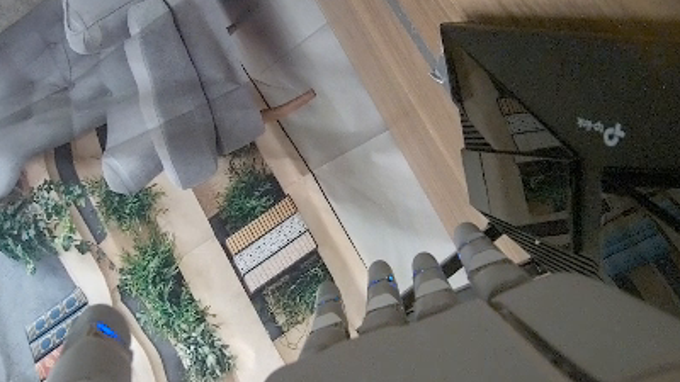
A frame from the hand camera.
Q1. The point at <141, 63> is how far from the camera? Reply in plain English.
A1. In this image, the depth of the point at <141, 63> is roughly 76.6 centimeters.

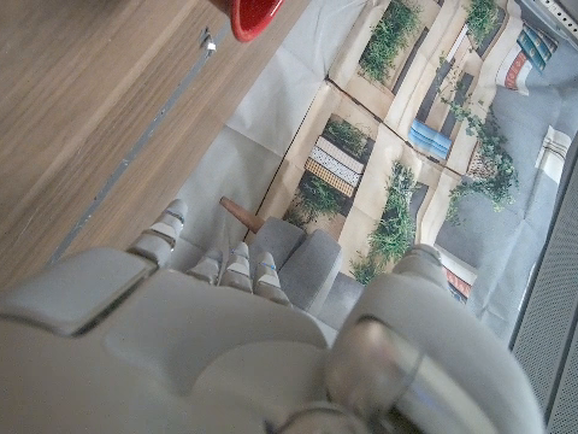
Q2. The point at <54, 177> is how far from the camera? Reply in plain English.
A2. In this image, the depth of the point at <54, 177> is roughly 19.6 centimeters.

